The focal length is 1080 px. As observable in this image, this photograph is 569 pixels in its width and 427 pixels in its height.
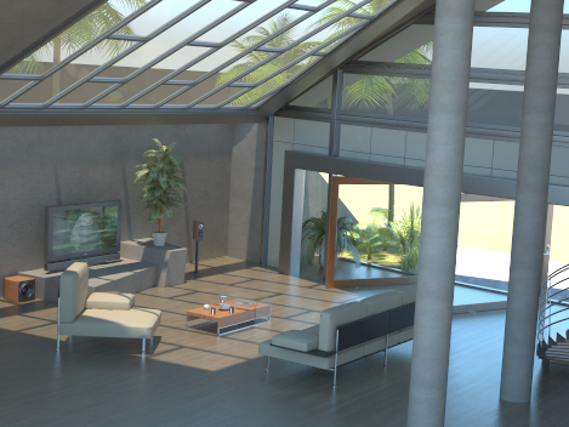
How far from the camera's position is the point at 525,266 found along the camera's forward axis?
490 inches

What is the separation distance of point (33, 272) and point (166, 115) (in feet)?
10.7

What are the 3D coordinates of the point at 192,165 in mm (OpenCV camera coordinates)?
(-1700, -893, 20363)

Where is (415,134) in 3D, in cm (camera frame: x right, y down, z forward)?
(220, -133, 1793)

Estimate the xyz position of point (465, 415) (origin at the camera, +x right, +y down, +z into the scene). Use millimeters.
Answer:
(2059, 2306, 12128)

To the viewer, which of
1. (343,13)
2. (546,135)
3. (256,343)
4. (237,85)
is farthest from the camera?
(237,85)

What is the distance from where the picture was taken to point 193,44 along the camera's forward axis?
15198 mm

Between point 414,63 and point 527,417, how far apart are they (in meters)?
7.55

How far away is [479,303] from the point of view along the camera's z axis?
1752 centimetres

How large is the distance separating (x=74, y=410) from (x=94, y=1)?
470cm

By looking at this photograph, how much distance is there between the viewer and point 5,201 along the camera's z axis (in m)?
16.9

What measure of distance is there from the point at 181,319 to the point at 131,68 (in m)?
3.73

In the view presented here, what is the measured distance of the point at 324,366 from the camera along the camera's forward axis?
1306cm

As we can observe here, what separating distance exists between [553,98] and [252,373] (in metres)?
4.99

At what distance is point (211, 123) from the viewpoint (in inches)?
759

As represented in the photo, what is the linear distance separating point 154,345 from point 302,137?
6379 mm

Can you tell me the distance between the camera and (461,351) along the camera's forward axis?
1496cm

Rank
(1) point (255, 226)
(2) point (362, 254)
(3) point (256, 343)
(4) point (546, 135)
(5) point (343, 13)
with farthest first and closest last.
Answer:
(1) point (255, 226)
(2) point (362, 254)
(5) point (343, 13)
(3) point (256, 343)
(4) point (546, 135)

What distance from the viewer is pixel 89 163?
59.9 ft

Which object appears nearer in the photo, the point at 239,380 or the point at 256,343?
the point at 239,380

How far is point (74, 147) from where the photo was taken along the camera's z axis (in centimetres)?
1795

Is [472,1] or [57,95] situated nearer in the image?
[472,1]

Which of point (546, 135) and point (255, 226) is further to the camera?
point (255, 226)
